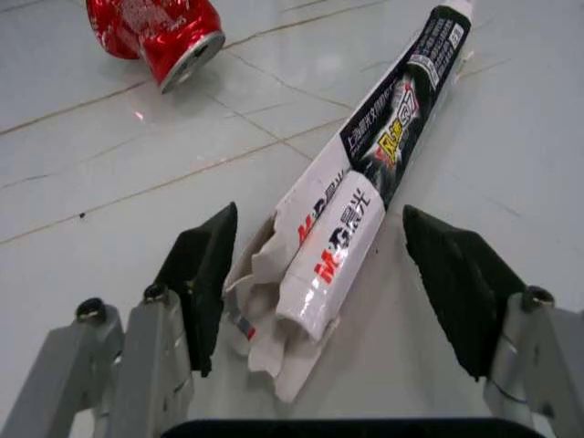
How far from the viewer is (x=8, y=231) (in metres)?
0.14

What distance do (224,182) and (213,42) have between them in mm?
77

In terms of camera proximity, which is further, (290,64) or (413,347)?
(290,64)

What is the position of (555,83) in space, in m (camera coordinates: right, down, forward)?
(0.137, -0.053, 0.152)

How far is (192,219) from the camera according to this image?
0.13 m

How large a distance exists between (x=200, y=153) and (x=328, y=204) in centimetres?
8.2

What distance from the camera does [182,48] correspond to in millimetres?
162

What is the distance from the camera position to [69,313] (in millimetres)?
112

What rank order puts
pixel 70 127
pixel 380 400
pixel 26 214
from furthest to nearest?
pixel 70 127 → pixel 26 214 → pixel 380 400

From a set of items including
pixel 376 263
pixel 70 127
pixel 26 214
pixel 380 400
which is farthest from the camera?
pixel 70 127

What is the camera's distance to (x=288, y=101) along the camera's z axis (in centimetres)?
17.2

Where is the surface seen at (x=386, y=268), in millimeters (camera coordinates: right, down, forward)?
(36, 14, 110)

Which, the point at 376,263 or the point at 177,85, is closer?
the point at 376,263

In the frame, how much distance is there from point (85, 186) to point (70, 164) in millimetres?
24

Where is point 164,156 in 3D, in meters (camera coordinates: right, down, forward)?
(-0.069, -0.026, 0.159)

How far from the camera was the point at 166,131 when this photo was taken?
0.17 metres

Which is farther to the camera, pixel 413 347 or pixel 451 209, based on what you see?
pixel 451 209

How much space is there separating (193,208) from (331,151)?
6.6 centimetres

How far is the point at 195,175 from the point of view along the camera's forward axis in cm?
14.7

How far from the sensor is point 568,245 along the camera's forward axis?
10.2 cm

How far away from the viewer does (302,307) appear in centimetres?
9.0

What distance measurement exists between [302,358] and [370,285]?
0.111 ft

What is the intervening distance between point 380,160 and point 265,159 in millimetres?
57
